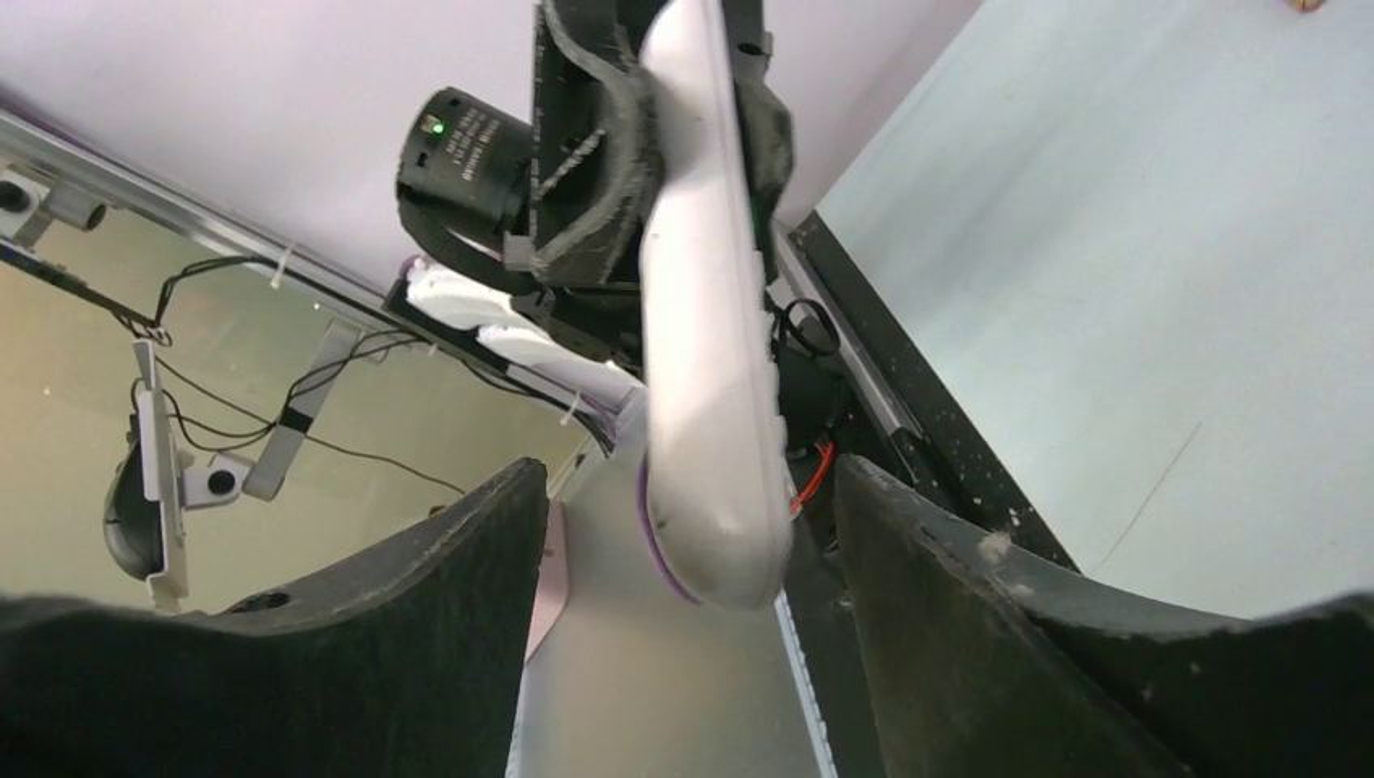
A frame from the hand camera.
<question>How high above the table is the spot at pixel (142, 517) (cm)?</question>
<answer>35.1 centimetres</answer>
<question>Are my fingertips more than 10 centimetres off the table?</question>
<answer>Yes</answer>
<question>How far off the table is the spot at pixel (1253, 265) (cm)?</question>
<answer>0.0 centimetres</answer>
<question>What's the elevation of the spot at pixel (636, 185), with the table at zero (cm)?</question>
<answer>24.9 centimetres</answer>
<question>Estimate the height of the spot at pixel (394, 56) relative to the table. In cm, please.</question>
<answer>36.9 centimetres</answer>
